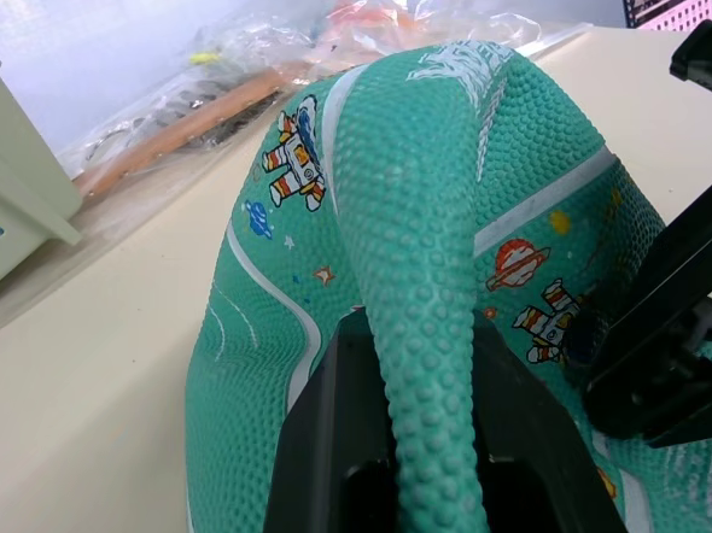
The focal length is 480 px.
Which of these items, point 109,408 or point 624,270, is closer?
point 624,270

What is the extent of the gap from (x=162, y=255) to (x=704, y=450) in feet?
1.027

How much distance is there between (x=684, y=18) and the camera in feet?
2.789

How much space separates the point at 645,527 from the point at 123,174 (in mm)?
419

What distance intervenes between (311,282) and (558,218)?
6.1cm

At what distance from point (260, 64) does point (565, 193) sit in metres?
0.426

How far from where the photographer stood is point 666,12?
825mm

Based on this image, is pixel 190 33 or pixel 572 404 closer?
pixel 572 404

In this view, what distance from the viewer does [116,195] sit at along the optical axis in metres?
0.394

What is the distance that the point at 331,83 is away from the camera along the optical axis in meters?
0.096

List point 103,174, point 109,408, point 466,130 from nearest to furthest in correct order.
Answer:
point 466,130 < point 109,408 < point 103,174

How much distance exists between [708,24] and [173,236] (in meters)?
0.321

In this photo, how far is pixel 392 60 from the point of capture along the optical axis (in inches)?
3.70

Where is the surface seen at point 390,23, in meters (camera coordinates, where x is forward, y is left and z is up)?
(0.495, -0.036, 0.254)

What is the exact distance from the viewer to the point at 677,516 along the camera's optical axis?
103 mm

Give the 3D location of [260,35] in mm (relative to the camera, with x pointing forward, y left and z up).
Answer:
(529, 107, 258)

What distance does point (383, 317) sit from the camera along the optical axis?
64 millimetres

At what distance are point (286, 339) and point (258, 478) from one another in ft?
0.129

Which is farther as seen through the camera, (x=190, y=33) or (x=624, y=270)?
(x=190, y=33)

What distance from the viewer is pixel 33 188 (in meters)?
0.321

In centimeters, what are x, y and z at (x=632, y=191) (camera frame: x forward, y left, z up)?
(12.1, -7.1, 1.9)

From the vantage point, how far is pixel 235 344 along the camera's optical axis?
13.8cm

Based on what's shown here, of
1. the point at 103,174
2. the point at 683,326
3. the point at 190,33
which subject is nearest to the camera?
the point at 683,326
